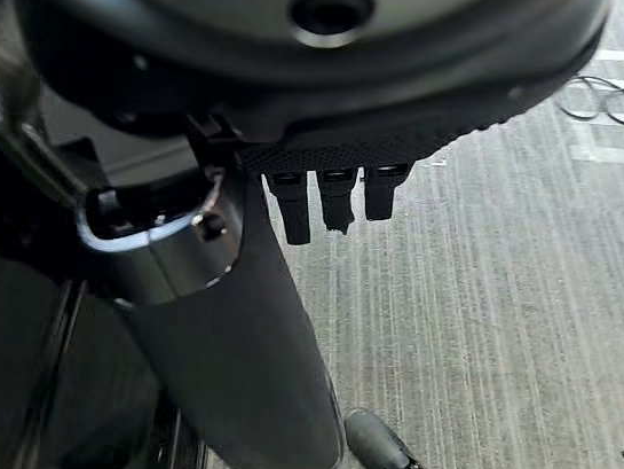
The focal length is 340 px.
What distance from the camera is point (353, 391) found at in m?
0.548

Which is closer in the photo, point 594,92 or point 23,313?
point 23,313

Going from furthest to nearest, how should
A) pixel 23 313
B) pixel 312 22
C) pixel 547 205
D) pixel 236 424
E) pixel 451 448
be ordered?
1. pixel 547 205
2. pixel 451 448
3. pixel 23 313
4. pixel 236 424
5. pixel 312 22

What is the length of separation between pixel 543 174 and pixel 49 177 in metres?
0.909

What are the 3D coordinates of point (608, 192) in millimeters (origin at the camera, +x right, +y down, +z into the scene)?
(633, -89, 774)

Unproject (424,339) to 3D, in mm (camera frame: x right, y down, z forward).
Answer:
(193, 182, 595)

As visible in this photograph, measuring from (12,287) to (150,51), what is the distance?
12.9cm

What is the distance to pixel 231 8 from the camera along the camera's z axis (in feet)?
0.136

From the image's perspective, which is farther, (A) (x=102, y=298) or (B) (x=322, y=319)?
(B) (x=322, y=319)

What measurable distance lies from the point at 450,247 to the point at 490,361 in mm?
215

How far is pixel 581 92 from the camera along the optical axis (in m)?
0.921

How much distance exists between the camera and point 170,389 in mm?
69

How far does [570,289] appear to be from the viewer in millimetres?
661

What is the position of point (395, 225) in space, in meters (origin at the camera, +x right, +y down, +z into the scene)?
(0.166, -0.017, 0.697)

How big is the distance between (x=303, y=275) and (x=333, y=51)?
0.600 m

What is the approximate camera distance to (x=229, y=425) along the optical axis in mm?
73

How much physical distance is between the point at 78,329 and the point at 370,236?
57.9cm

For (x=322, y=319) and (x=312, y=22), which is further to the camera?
(x=322, y=319)

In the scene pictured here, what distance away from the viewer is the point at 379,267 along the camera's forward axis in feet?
2.137

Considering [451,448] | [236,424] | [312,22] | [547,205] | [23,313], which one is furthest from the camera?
[547,205]

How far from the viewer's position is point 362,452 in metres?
0.507

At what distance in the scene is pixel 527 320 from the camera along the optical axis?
62.6cm
